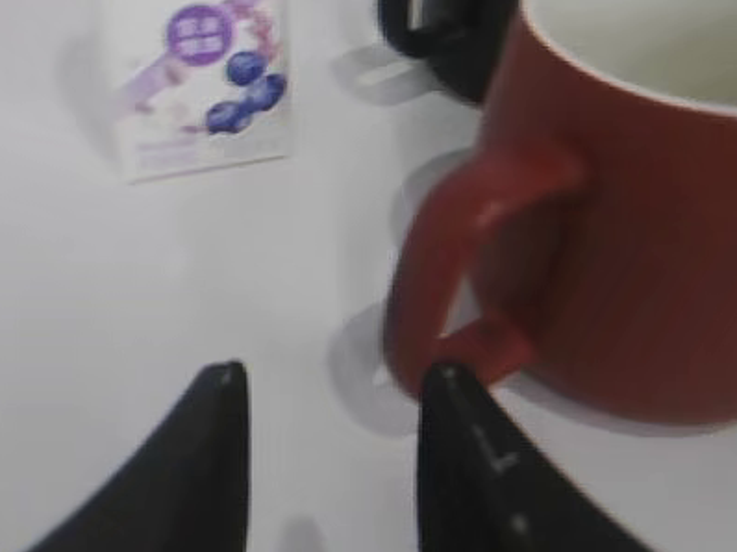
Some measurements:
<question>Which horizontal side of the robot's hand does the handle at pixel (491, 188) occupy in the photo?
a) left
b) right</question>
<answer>b)</answer>
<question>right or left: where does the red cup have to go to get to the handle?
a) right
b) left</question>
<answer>b)</answer>
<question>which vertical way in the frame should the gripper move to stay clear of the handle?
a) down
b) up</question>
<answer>a)</answer>
